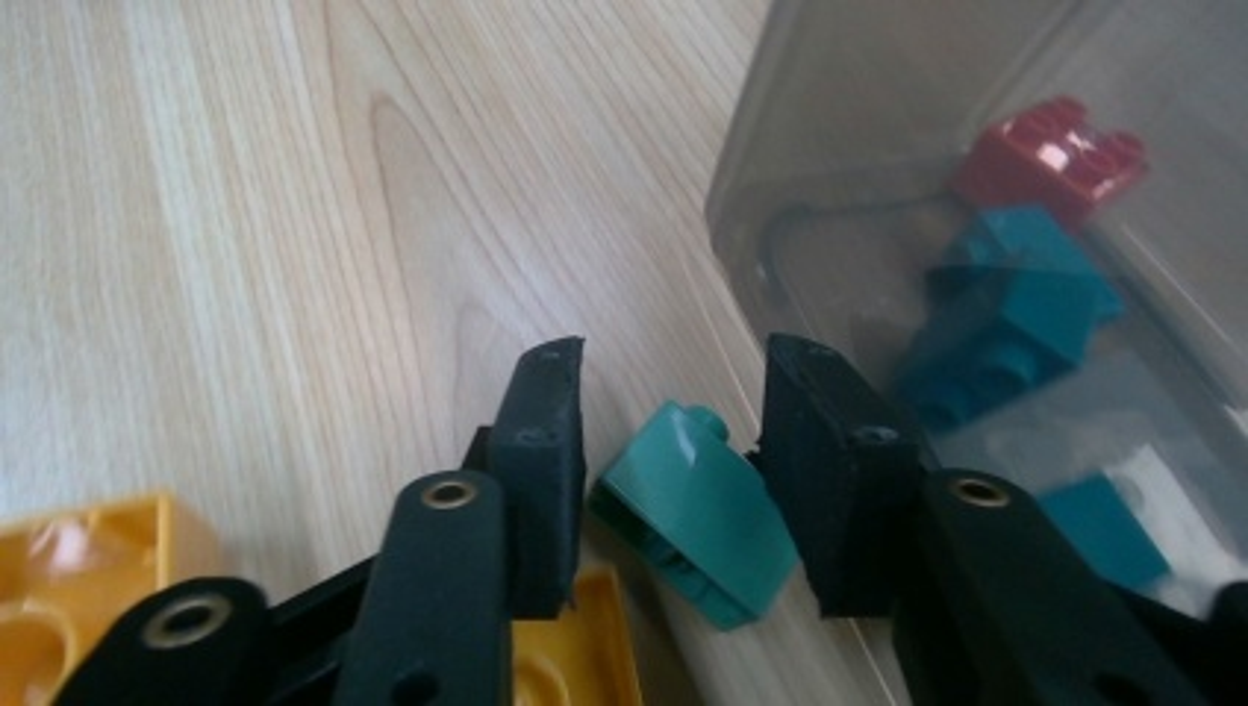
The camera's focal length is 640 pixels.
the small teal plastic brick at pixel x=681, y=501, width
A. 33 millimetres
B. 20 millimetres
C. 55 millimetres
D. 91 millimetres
B. 20 millimetres
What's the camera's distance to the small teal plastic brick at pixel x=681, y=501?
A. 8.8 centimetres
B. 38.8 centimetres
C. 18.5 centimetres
A. 8.8 centimetres
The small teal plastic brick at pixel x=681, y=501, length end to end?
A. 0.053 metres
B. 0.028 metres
B. 0.028 metres
